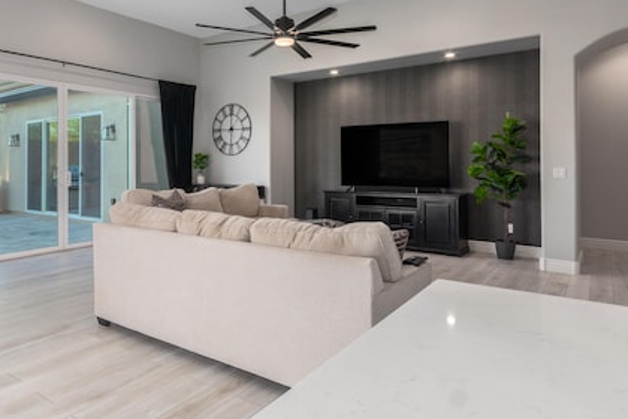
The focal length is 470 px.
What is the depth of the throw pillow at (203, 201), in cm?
462.9
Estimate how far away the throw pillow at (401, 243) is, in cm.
264.6
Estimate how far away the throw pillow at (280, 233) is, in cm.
259.8
